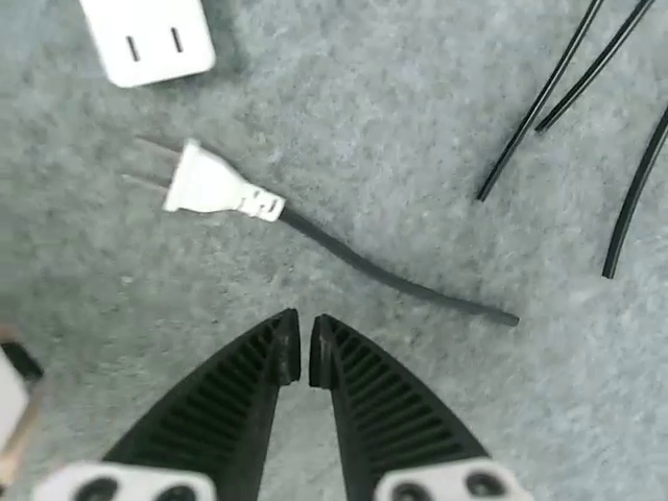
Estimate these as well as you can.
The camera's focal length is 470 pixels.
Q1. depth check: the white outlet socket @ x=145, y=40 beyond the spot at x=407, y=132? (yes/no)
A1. no

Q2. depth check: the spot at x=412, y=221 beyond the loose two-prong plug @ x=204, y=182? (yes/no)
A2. yes

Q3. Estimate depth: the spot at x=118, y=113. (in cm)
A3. roughly 15.6 centimeters

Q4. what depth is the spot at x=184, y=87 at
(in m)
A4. roughly 0.158 meters

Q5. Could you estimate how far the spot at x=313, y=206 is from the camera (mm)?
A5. roughly 185 millimeters

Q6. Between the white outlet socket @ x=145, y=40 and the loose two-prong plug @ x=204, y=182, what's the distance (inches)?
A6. roughly 1.9 inches

